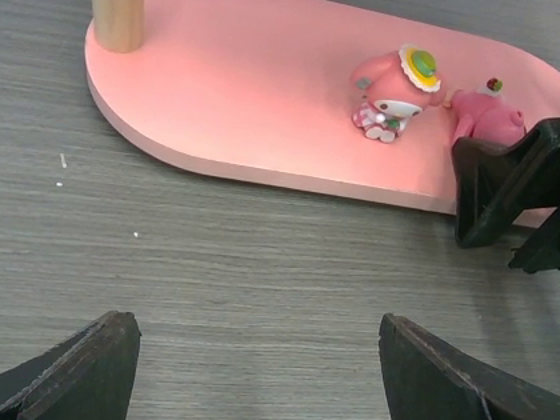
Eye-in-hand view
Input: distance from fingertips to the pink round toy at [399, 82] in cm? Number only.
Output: 20.5
